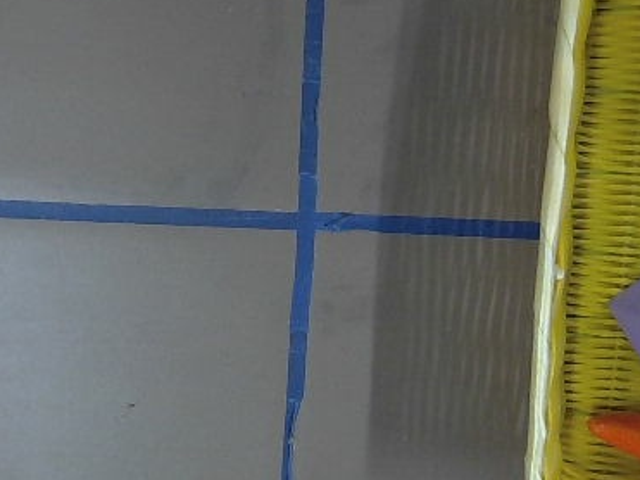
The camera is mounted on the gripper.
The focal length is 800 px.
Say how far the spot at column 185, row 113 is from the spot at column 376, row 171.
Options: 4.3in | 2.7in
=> 4.3in
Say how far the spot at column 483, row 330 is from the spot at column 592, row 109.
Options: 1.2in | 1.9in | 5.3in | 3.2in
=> 5.3in
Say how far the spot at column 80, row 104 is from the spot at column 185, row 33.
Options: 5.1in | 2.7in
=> 2.7in
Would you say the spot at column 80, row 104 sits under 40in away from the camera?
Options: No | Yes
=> Yes
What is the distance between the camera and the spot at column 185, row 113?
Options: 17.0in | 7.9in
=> 17.0in
